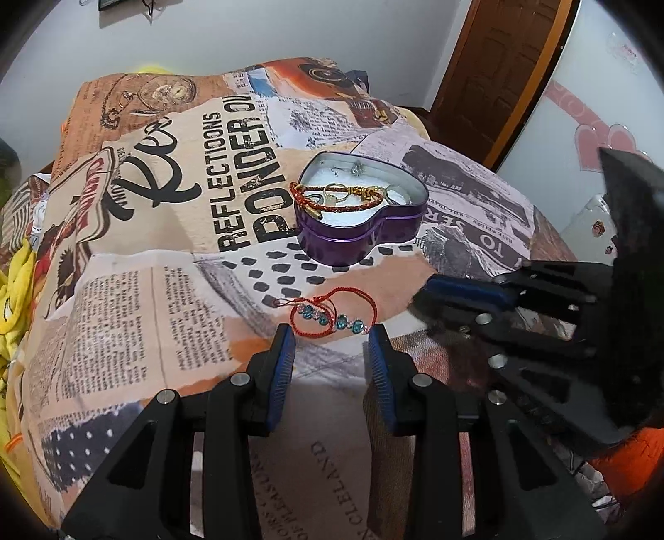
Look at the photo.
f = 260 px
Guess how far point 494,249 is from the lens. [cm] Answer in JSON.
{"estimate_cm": 19.3}
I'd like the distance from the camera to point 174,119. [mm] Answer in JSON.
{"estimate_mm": 233}
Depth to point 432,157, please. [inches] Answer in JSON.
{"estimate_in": 11.0}
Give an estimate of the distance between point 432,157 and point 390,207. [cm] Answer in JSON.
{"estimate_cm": 17.5}
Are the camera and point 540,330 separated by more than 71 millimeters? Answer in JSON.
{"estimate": true}
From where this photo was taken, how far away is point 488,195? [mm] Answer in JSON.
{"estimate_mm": 249}
